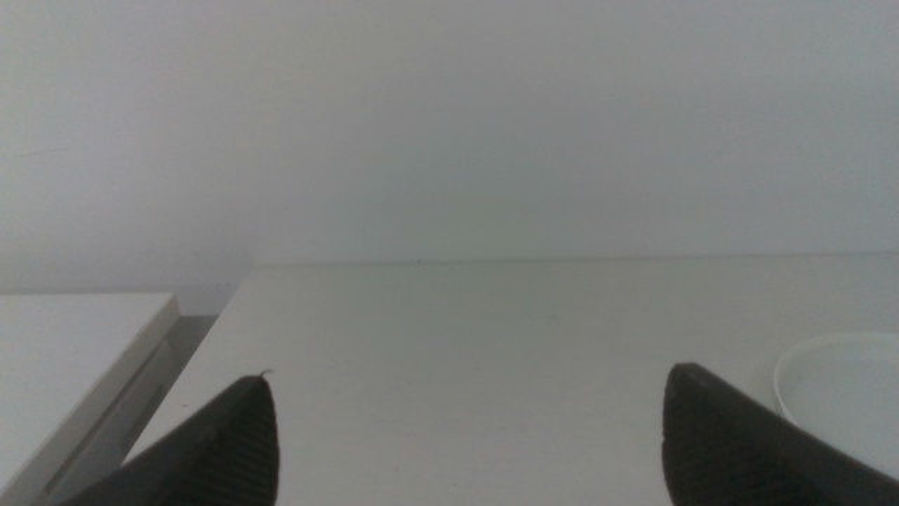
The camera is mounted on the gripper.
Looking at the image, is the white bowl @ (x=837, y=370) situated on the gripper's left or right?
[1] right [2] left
[1]
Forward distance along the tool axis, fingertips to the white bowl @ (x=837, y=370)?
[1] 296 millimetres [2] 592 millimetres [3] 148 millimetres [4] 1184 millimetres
[1]
